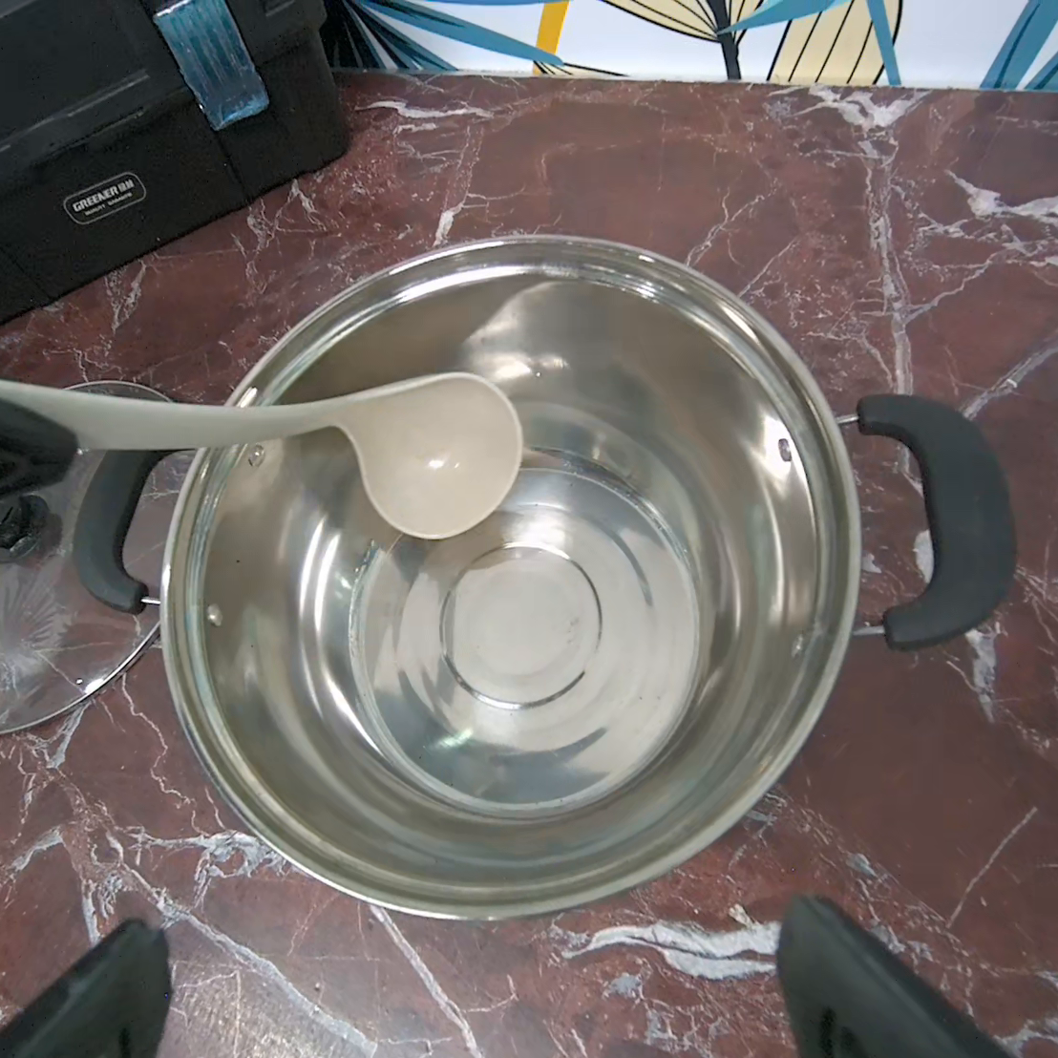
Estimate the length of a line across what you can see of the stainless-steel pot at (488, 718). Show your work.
True span ≈ 25.0 cm
Edge pixels: (234, 805), (791, 349)
Span in the image = √((791 − 234)² + (805 − 349)²) = 720 px
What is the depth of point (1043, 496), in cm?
31.6
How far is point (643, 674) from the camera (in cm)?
32.1
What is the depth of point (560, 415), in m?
0.336
